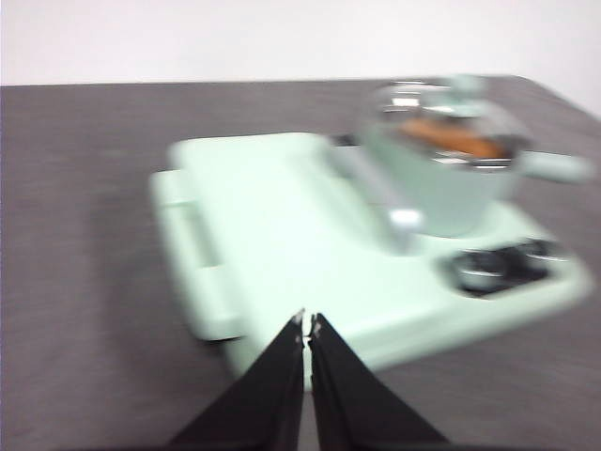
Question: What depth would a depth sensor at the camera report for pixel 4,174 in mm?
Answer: Roughly 485mm.

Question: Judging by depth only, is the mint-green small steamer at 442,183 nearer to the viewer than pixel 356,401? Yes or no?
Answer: No.

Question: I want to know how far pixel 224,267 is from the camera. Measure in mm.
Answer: Roughly 321mm.

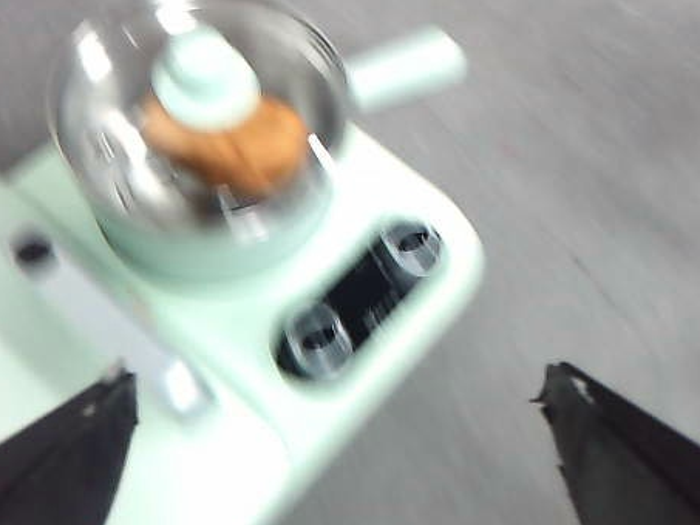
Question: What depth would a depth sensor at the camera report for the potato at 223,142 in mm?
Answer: Roughly 355mm.

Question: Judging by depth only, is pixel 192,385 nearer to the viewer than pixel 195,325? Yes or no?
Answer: Yes.

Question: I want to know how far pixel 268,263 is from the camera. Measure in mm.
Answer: Roughly 399mm.

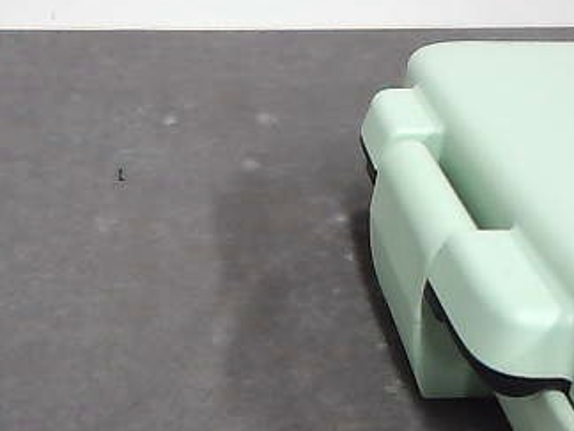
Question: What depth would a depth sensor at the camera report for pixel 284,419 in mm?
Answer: Roughly 303mm.

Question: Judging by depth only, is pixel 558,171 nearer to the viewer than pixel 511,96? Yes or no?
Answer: Yes.

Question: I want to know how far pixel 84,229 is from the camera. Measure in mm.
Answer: Roughly 417mm.

